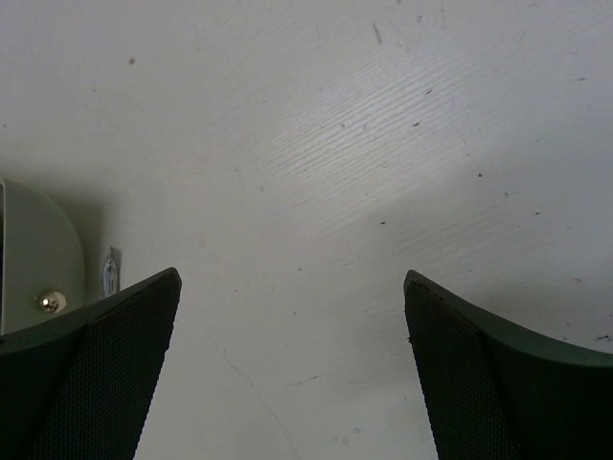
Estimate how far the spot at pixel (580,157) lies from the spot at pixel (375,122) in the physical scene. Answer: I get 5.0 in.
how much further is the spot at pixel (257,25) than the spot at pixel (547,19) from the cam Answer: Around 2.9 in deeper.
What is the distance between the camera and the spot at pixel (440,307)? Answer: Somewhere near 4.3 in.
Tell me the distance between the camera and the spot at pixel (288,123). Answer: Approximately 11.4 in.
